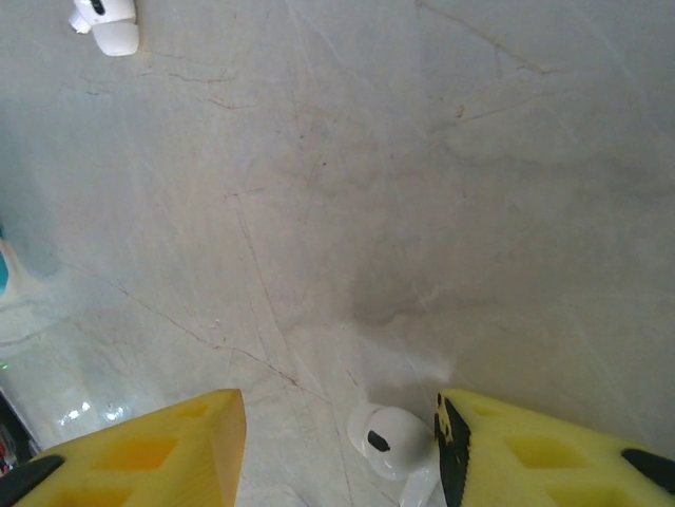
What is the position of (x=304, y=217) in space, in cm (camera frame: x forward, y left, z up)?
(10.5, 0.7, 1.0)

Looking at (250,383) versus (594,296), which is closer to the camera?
(594,296)

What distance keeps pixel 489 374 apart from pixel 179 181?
106mm

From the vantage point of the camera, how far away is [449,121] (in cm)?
7.7

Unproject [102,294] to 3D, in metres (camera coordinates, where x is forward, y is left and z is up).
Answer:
(0.193, 0.108, -0.018)

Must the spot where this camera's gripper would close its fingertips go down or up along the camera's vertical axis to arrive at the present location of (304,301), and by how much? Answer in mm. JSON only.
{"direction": "up", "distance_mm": 22}

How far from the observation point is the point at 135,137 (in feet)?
0.465

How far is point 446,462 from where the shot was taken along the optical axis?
0.277ft

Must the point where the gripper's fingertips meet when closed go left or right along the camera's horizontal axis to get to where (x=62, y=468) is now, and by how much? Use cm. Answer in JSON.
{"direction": "left", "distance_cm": 4.1}

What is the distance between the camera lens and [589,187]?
67 millimetres

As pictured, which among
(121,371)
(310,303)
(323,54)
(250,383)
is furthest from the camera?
(121,371)

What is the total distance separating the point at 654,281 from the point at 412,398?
5.6cm

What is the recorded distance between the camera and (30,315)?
27.4 cm

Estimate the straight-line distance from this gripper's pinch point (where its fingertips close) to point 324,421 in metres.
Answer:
0.033

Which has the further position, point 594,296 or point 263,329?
point 263,329

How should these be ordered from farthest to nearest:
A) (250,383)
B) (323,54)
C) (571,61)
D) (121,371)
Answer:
(121,371)
(250,383)
(323,54)
(571,61)

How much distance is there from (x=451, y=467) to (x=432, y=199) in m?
0.053

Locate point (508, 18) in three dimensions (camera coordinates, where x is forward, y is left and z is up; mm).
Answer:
(67, -29, 39)

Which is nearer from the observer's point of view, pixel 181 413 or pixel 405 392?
pixel 181 413

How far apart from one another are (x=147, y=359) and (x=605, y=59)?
0.623ft

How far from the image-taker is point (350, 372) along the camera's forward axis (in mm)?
110

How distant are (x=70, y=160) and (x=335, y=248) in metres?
0.141

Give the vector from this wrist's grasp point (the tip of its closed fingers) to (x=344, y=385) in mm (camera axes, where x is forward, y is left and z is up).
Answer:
(20, -2, 0)

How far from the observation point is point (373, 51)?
0.271 ft

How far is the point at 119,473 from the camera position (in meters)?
0.059

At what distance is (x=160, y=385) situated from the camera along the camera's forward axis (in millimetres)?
182

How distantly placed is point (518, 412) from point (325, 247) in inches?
2.17
